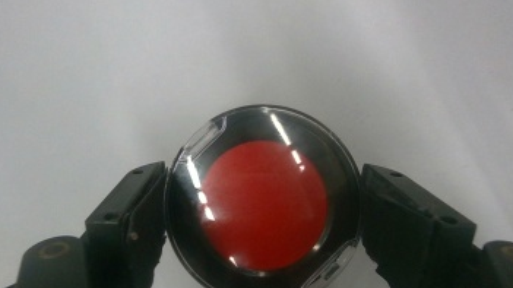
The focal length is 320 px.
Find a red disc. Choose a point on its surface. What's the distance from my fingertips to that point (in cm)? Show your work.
Where the fingertips would meet: at (255, 187), depth ≈ 11.2 cm
Red disc: at (263, 196), depth ≈ 8.2 cm
Forward = object depth - fingertip depth = 8.2 - 11.2 = -3.0 cm
Right of the fingertips ≈ 0.0 cm
Down from the fingertips ≈ 0.1 cm
Distance = √(forward² + right² + down²) = √((-3.0)² + 0.0² + 0.1²) = 3.0 cm
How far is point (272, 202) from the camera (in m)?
0.082
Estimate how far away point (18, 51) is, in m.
0.145
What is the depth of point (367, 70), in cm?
14.3
